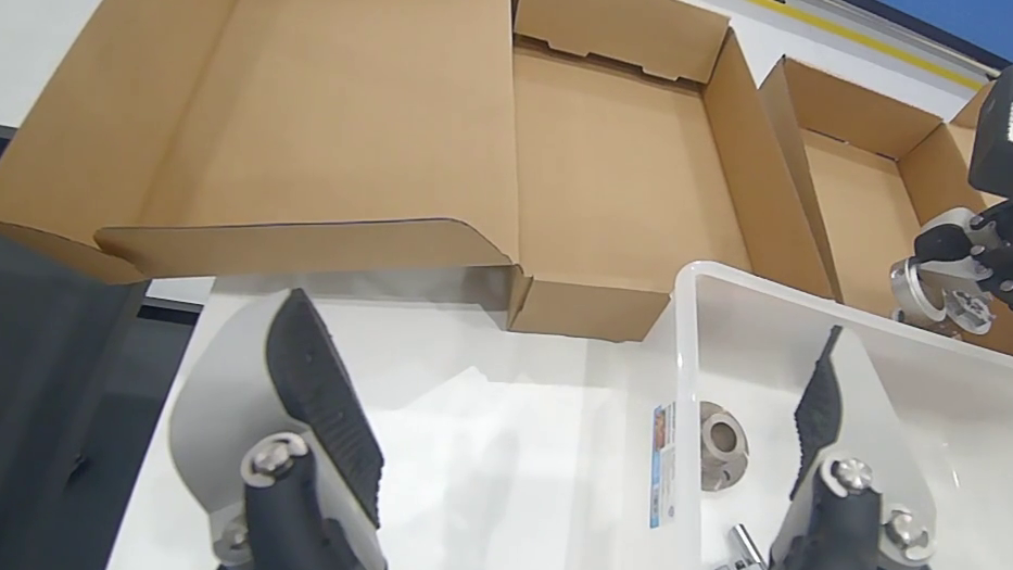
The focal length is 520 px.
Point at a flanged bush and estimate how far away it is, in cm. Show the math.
Location: (722, 448)
Endpoints: (723, 408), (725, 488)
Size in the image = sqrt((725 - 723)^2 + (488 - 408)^2) = 80 px
Real size ≈ 5.0 cm
Distance = focal length * real size / size in the image = 520 * 5.0 / 80 = 32.5 cm
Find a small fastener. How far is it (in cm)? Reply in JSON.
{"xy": [739, 565], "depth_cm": 30.2}
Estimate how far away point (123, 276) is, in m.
0.271
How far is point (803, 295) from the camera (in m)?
0.307
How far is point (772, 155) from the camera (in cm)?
40.5
